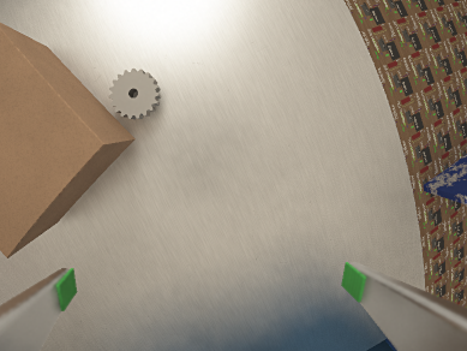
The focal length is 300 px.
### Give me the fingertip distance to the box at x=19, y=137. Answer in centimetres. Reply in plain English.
Approximately 14.8 cm.

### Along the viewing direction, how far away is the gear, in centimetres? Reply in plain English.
Estimated at 23.4 cm.

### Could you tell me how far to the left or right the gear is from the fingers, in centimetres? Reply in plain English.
Roughly 5.8 cm to the left.

